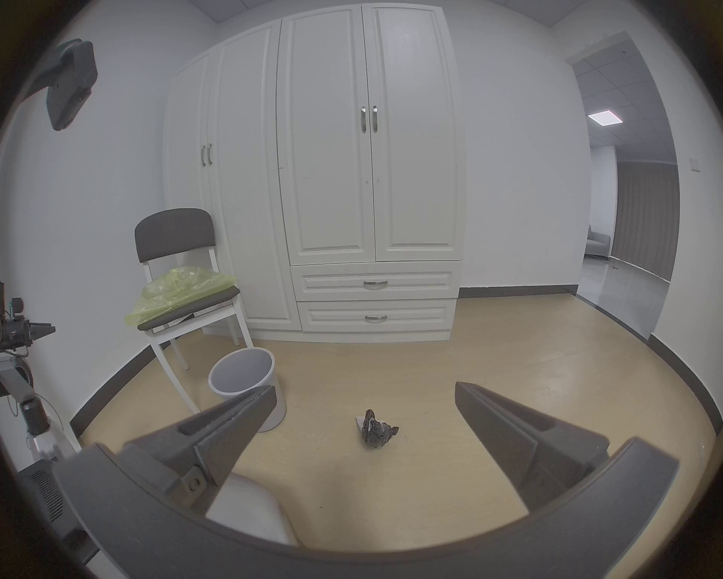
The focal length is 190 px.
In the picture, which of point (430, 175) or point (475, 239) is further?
point (475, 239)

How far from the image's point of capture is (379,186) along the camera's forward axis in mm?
733

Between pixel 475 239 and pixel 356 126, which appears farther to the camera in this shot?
pixel 475 239

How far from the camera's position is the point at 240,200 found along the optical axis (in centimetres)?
77.3

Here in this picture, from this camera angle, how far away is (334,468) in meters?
0.449

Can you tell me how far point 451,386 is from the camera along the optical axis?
71.1 centimetres

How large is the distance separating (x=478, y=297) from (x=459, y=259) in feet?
2.873

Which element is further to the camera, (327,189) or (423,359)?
(423,359)

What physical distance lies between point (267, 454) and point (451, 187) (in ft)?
3.902

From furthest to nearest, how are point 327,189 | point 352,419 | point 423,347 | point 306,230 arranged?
point 423,347 > point 306,230 > point 327,189 > point 352,419

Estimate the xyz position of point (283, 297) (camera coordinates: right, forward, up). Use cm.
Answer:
(-39.5, 95.3, -3.7)

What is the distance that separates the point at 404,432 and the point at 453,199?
2.949 feet

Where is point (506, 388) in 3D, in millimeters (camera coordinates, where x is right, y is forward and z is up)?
(610, 651, -408)

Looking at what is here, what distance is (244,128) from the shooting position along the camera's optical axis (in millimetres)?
641

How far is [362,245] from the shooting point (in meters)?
0.830

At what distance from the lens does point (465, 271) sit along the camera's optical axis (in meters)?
1.420

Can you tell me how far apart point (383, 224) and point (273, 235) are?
0.498m

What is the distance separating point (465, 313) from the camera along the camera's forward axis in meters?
1.264

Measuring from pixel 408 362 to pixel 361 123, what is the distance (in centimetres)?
105.9

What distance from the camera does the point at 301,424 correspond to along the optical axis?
0.594m

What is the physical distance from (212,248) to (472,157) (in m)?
1.718

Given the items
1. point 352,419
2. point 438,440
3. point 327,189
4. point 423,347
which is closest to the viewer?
point 438,440

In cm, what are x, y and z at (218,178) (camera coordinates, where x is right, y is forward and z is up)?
(-69.2, 73.0, 54.1)
